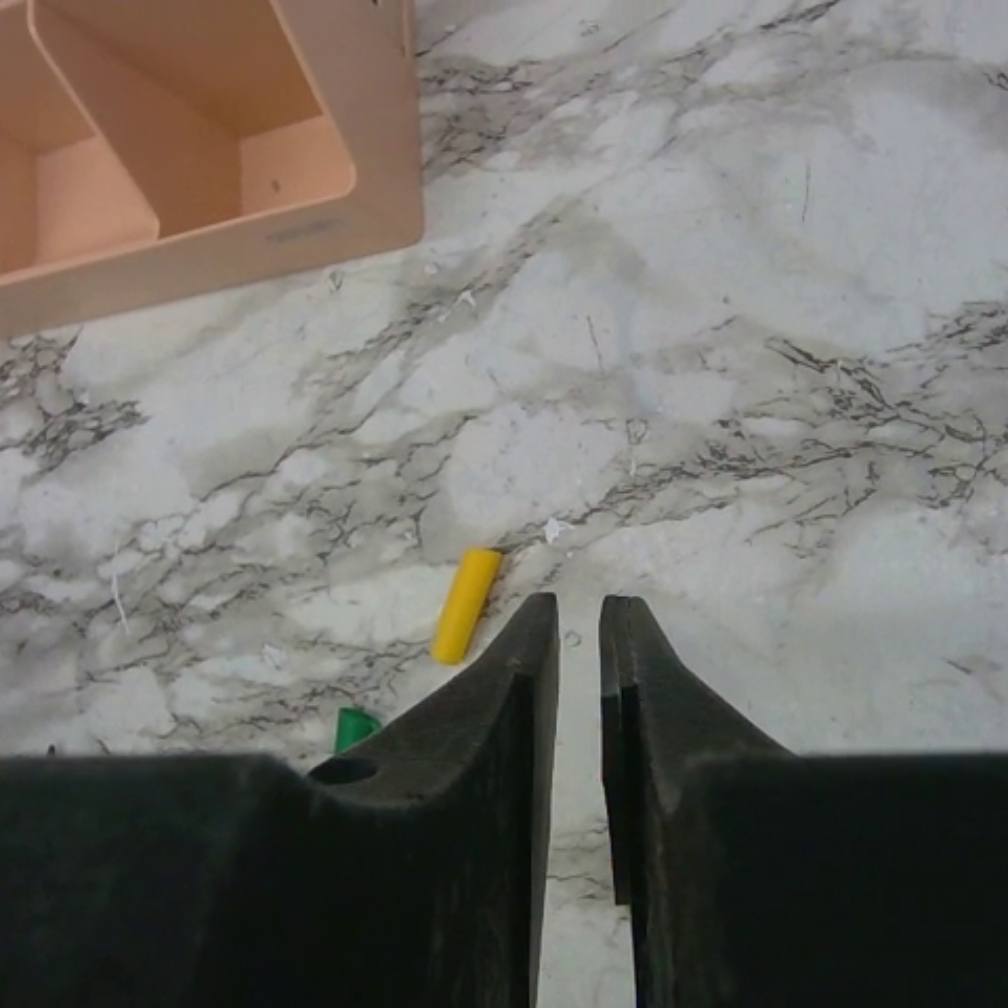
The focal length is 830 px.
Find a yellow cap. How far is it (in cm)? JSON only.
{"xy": [477, 572], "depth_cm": 27.6}
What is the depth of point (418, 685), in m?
0.291
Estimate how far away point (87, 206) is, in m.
0.325
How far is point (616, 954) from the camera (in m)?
0.261
